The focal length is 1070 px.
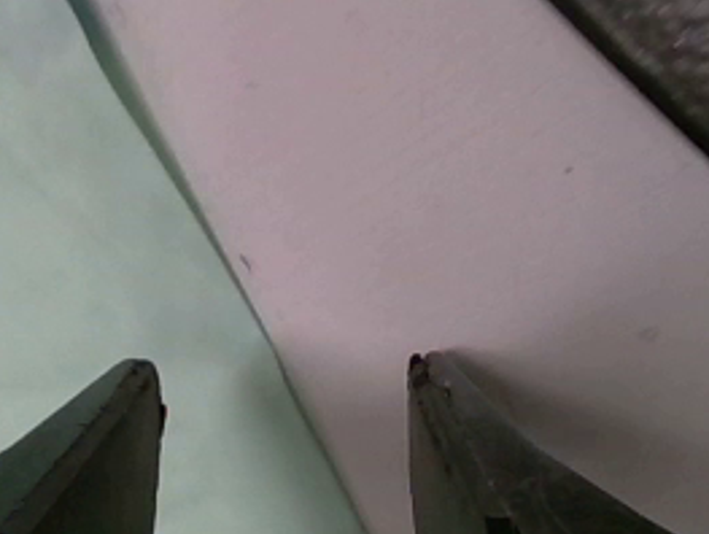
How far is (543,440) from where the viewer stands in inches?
5.59

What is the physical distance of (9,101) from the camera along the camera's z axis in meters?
0.180

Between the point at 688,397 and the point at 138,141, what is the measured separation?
90mm

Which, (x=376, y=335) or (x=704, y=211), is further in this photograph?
(x=376, y=335)

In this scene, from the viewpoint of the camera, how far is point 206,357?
6.79 inches

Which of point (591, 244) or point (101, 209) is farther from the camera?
point (101, 209)

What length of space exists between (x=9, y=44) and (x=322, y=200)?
65 millimetres

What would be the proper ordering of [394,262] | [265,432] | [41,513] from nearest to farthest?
1. [41,513]
2. [394,262]
3. [265,432]

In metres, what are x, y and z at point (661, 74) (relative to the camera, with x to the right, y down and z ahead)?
(0.028, -0.018, 0.098)

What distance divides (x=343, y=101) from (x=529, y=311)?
1.46 inches

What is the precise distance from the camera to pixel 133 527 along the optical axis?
12.7 cm

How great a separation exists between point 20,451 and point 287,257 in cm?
5.8

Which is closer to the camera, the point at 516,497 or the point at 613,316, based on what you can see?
the point at 516,497

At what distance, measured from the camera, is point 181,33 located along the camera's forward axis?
6.10 inches

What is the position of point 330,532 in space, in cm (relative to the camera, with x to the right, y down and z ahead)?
(-0.4, 4.2, 16.9)

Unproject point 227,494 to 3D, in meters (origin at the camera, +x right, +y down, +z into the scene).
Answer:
(-0.021, 0.038, 0.180)

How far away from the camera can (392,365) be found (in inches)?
6.00

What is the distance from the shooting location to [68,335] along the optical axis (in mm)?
190

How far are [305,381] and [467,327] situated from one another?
0.100ft

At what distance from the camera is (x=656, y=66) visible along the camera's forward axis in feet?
0.323

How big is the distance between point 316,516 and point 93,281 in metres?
0.055

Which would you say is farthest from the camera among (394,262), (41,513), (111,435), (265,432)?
(265,432)

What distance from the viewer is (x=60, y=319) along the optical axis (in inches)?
7.47
